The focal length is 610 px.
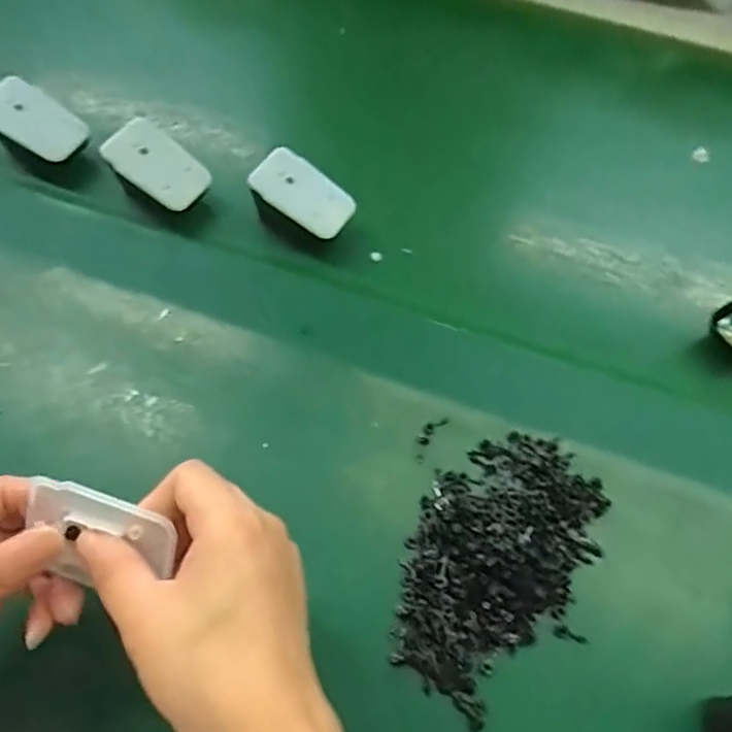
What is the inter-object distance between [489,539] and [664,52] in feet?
1.806

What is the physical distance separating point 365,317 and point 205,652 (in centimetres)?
28.4

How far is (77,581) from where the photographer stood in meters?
0.268

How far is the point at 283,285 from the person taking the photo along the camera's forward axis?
1.534 feet

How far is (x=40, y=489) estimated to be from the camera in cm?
25.6

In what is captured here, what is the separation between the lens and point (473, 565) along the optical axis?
326 mm

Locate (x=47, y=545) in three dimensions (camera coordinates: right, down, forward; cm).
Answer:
(-13.0, 7.3, 24.9)

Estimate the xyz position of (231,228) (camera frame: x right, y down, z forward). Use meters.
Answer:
(-0.102, -0.104, 0.461)

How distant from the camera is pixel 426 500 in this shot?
34.7cm

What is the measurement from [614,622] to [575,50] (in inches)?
21.49

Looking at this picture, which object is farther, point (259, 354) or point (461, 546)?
point (259, 354)

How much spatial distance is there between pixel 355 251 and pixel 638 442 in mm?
242

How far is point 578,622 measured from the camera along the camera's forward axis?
0.326m

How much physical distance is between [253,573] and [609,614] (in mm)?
214

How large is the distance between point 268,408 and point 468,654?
6.82 inches

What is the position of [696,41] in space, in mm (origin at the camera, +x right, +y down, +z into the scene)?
(326, -320, 603)

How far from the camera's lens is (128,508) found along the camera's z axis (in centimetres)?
25.4

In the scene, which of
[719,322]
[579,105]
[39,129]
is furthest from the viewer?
[579,105]

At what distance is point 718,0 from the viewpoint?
0.552 m

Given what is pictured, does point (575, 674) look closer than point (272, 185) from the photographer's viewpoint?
Yes

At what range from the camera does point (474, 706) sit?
30.5cm

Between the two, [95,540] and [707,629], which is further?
[707,629]

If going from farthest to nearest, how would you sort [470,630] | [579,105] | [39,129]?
1. [579,105]
2. [39,129]
3. [470,630]
